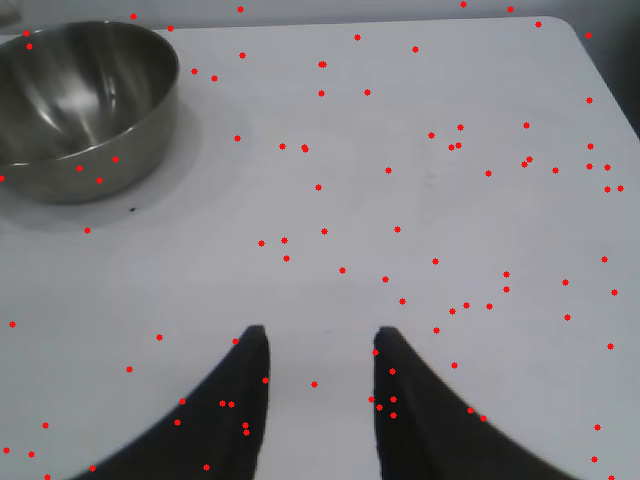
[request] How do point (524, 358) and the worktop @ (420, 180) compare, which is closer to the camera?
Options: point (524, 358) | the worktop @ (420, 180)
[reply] point (524, 358)
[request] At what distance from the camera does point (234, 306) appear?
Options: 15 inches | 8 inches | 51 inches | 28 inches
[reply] 15 inches
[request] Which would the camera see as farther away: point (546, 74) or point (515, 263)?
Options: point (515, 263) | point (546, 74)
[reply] point (546, 74)
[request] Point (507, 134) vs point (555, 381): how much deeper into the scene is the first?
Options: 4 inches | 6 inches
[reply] 6 inches
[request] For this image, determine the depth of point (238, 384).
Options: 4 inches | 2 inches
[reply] 4 inches
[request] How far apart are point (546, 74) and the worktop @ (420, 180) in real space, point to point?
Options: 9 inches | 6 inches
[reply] 9 inches
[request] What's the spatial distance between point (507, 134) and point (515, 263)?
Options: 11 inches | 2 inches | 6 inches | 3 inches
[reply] 6 inches
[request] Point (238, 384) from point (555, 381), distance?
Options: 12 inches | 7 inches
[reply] 12 inches
